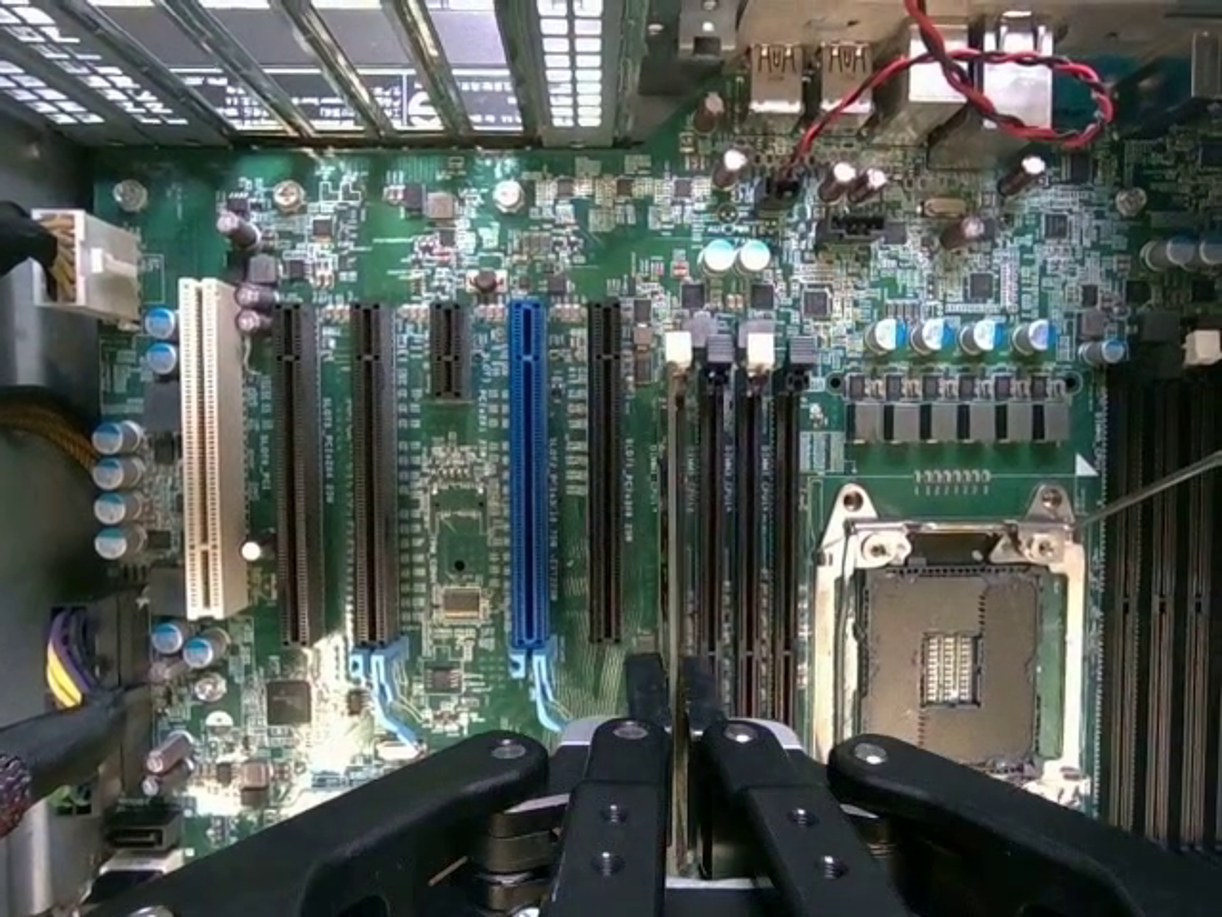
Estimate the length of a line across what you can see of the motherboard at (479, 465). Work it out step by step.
True size ≈ 27.3 cm
Opposite edges: (100, 485), (1103, 434)
Apparent size = sqrt((1103 - 100)^2 + (485 - 434)^2) = 1004 px
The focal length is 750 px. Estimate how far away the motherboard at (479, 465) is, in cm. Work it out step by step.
Depth = focal length * true size / apparent size = 750 * 27.3 / 1004 = 20.4 cm
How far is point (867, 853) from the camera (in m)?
0.078
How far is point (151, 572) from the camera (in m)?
0.201
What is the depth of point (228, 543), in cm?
19.4
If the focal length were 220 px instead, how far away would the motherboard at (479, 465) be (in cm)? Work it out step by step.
Depth = focal length * true size / apparent size = 220 * 27.3 / 1004 = 6.0 cm
